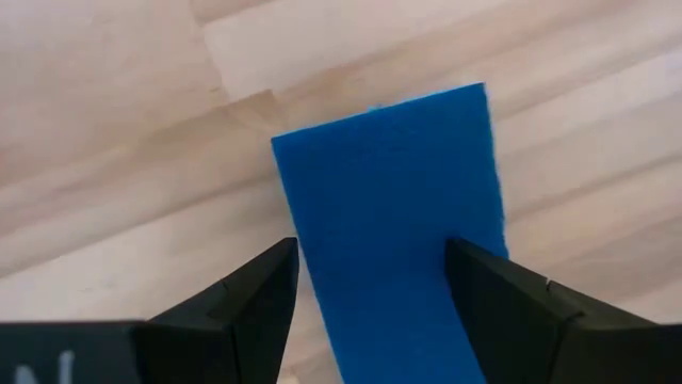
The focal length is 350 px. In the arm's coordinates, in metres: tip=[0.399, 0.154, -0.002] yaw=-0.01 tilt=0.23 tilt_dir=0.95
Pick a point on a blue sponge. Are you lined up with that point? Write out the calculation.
Blue sponge: pixel (387, 171)
Spot straight below the gripper: (375, 255)
Error right in the picture ≈ 0.003 m
Error up in the picture ≈ 0.027 m
Picture right, in the arm's axes = (cos(yaw), sin(yaw)) = (cos(-0.01), sin(-0.01)) = (1.000, -0.010)
Picture up, in the arm's axes = (-sin(yaw), cos(yaw)) = (0.010, 1.000)
Move = error right × picture right + error up × picture up = 0.003 × (1.000, -0.010) + 0.027 × (0.010, 1.000) = (0.003, 0.027) m
New position = tip + move = (0.399, 0.154) + (0.003, 0.027) = (0.402, 0.181) m
Length of the move = √(0.003² + 0.027²) = 0.027 m
Lined up (within 0.02 m)? 0.027 ≥ 0.02, so no
